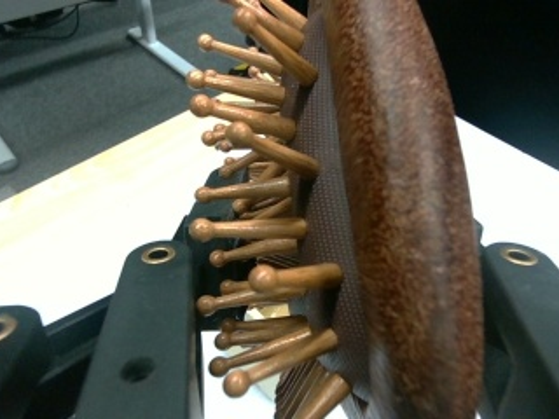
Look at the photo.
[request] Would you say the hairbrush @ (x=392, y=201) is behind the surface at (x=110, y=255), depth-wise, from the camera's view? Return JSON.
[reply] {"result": false}
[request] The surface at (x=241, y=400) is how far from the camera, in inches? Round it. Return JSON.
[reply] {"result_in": 11}
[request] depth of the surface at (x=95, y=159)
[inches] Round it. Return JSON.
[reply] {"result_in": 16}
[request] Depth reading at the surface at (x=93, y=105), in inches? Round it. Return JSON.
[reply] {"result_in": 58}
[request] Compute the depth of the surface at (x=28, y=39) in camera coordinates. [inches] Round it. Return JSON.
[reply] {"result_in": 67}
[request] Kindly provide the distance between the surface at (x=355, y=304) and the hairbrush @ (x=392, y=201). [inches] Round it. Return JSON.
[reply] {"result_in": 1}
